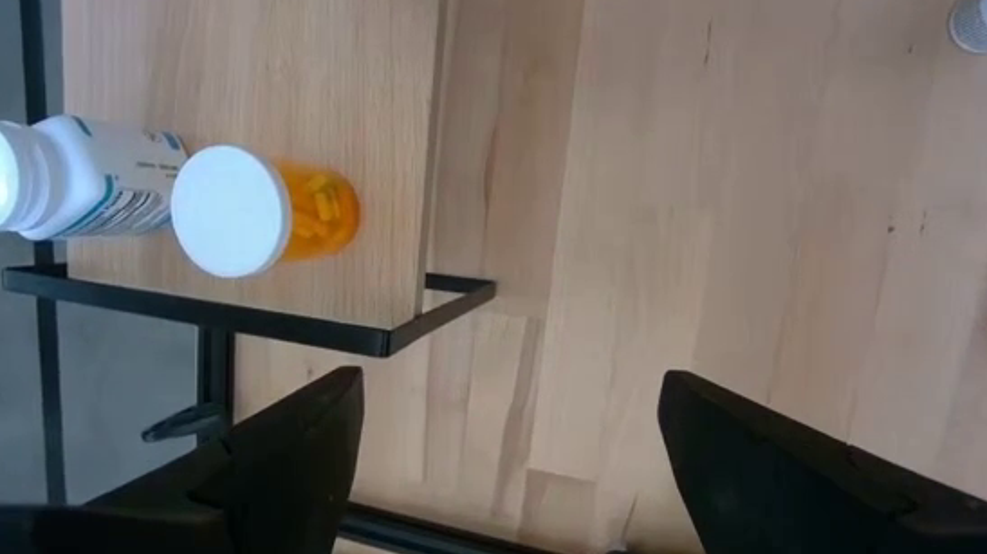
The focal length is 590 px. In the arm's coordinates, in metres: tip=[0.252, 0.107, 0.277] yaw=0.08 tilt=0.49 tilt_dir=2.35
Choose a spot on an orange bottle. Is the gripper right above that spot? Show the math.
Orange bottle: at (260, 213)
Spot straight below the gripper: (623, 337)
Gap right in the image ≈ -0.103 m
Gap up in the image ≈ 0.051 m
Image right, in the arm's axes = (cos(yaw), sin(yaw)) = (cos(0.08), sin(0.08)) = (0.997, 0.080)
Image up, in the arm's axes = (-sin(yaw), cos(yaw)) = (-0.080, 0.997)
Move = gap right × image right + gap up × image up = -0.103 × (0.997, 0.080) + 0.051 × (-0.080, 0.997) = (-0.107, 0.043) m
Target = tip + move = (0.252, 0.107) + (-0.107, 0.043) = (0.145, 0.150) m
Distance to move = √((-0.107)² + 0.043²) = 0.115 m
Lined up (within 0.02 m)? 0.115 ≥ 0.02, so no
